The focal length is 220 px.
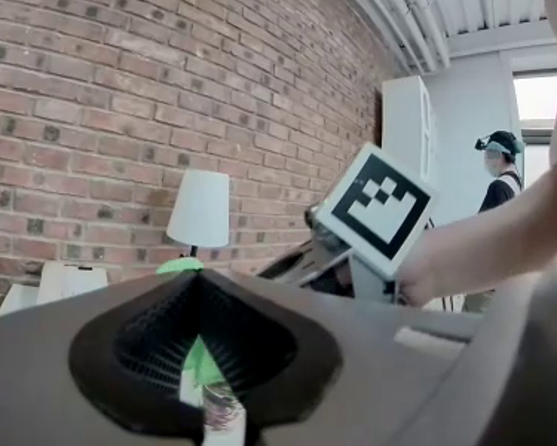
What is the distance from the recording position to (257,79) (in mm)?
709

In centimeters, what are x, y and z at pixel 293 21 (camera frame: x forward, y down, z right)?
(79.0, -88.4, 13.8)

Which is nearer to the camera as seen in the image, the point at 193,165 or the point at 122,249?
the point at 122,249

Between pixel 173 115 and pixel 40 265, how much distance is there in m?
0.55

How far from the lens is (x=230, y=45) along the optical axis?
59.2 centimetres

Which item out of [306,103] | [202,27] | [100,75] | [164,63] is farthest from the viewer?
[306,103]

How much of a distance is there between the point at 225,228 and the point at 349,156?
3.352 ft

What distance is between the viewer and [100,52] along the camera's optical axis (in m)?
0.32

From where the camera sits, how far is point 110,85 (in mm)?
370

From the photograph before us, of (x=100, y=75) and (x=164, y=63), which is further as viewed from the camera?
(x=164, y=63)

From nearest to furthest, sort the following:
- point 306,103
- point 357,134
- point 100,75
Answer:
point 100,75 < point 306,103 < point 357,134

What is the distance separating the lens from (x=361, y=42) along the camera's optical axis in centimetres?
131.2

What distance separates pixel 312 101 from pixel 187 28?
0.65 metres

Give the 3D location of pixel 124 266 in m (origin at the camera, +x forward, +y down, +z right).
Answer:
(0.531, 0.144, -0.407)

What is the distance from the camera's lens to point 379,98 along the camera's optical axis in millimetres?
1581

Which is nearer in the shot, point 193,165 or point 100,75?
point 100,75

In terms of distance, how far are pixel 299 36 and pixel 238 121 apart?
1.901 feet

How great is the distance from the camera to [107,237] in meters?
0.48

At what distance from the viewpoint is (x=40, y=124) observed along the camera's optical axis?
28.0 centimetres

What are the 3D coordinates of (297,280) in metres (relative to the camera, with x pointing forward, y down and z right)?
(0.178, 0.043, 0.015)

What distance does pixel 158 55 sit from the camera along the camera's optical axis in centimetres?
43.3

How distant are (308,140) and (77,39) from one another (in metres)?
0.94

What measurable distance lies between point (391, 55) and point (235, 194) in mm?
2171
